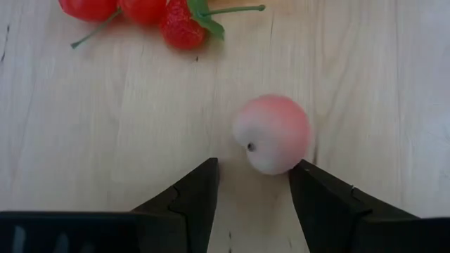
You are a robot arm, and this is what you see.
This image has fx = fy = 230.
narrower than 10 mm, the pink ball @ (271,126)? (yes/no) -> no
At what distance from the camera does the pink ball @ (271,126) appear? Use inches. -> Looks like 3.4 in.
